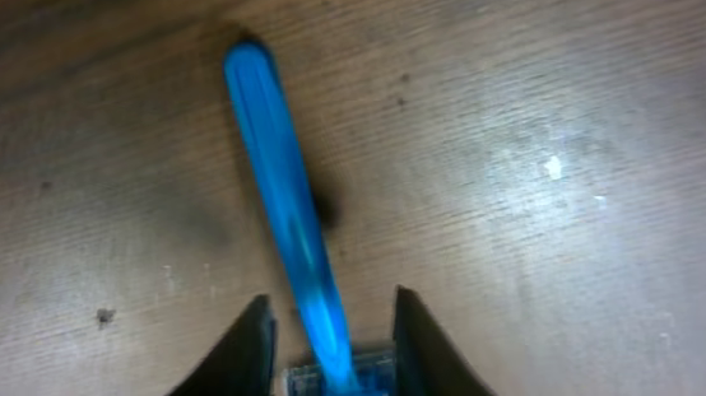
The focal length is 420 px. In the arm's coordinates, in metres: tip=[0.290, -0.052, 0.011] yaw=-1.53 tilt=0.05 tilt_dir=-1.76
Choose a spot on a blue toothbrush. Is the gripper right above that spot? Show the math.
Blue toothbrush: pixel (251, 77)
Where the gripper would land: (315, 291)
Error right in the picture ~ -0.013 m
Error up in the picture ~ 0.052 m
Picture right, in the arm's axes = (cos(yaw), sin(yaw)) = (cos(-1.53), sin(-1.53)) = (0.041, -0.999)
Picture up, in the arm's axes = (-sin(yaw), cos(yaw)) = (0.999, 0.041)
Move = error right * picture right + error up * picture up = -0.013 * (0.041, -0.999) + 0.052 * (0.999, 0.041) = (0.051, 0.015) m
Goal = tip + move = (0.290, -0.052) + (0.051, 0.015) = (0.341, -0.037) m
Length of the move = sqrt(0.051**2 + 0.015**2) = 0.053 m
Lined up (within 0.02 m)? 0.053 >= 0.02, so no
